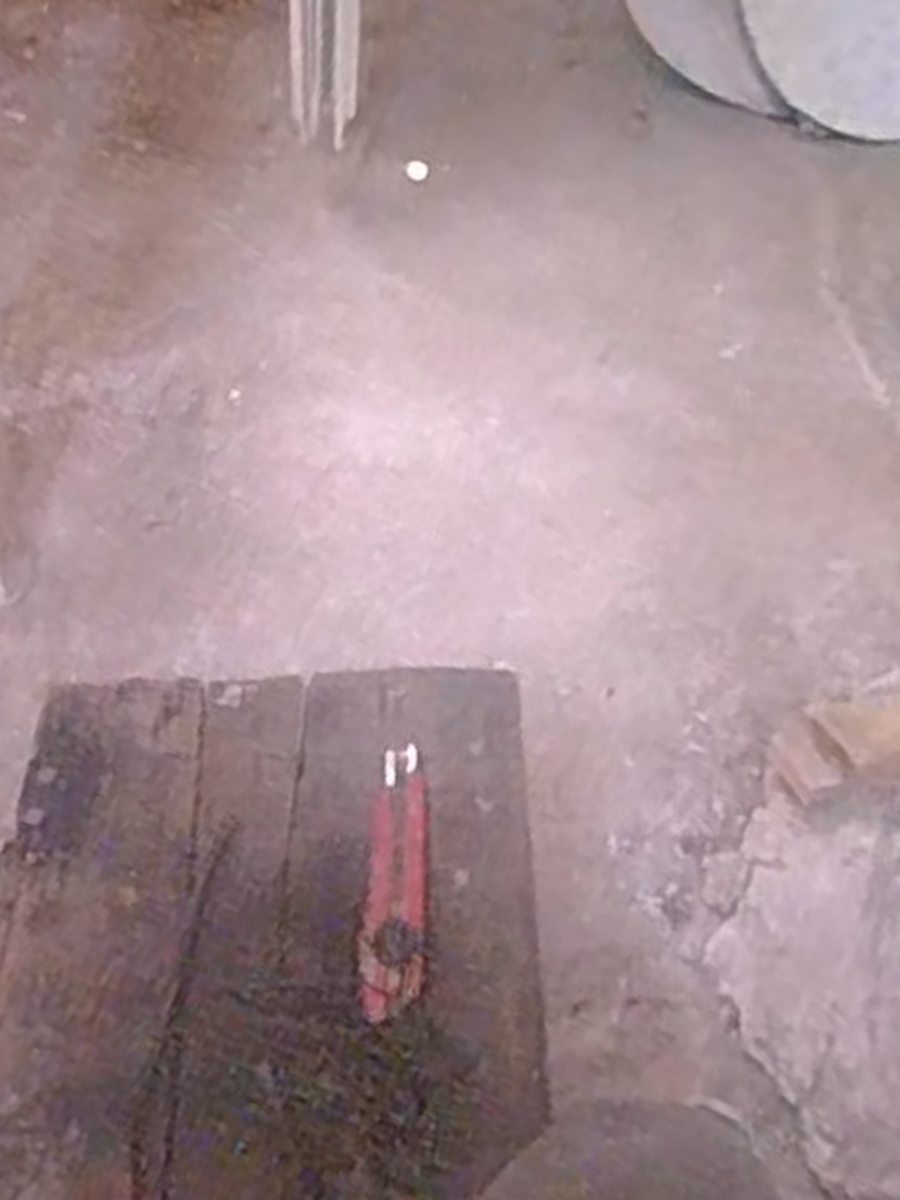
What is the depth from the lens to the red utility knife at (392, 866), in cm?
65.3
